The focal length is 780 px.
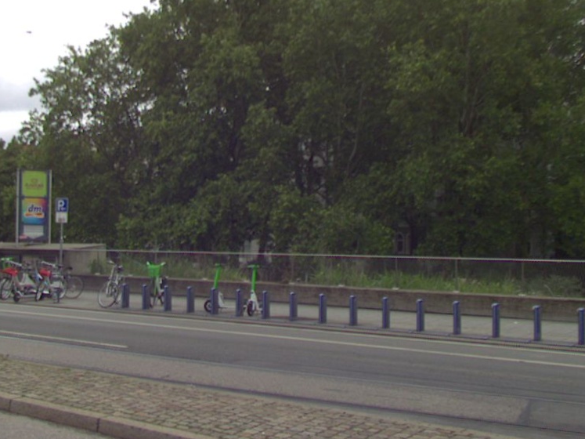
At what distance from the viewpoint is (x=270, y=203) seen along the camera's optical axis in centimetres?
4656

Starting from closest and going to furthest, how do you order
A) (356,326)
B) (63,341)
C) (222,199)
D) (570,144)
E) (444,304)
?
(63,341), (356,326), (444,304), (570,144), (222,199)

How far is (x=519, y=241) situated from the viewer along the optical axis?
51738 millimetres

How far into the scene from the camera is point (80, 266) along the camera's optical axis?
27201mm

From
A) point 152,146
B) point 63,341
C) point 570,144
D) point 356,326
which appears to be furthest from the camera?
point 152,146

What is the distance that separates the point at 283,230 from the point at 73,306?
24.8 metres

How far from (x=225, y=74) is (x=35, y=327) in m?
35.4

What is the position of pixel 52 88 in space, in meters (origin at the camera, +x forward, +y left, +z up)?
(55.83, 17.75, 9.50)

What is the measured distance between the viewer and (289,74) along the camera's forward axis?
1855 inches

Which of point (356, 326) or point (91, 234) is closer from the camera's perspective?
point (356, 326)

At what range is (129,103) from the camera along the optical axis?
56.4 m

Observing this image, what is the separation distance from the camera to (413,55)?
41123 mm

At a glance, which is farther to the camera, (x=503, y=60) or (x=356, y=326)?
(x=503, y=60)

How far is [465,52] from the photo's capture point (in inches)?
1867

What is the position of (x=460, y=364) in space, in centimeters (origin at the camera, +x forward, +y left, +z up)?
(1094, -217, -188)

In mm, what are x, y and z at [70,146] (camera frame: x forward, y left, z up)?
(52834, 15423, 4964)

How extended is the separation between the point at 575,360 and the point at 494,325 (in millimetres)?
5217

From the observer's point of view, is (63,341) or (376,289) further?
(376,289)

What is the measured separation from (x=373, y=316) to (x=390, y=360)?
26.8 feet

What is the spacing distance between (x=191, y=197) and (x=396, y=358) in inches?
1776

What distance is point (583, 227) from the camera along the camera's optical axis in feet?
137

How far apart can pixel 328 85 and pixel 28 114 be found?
92.3 feet

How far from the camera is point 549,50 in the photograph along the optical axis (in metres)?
53.1
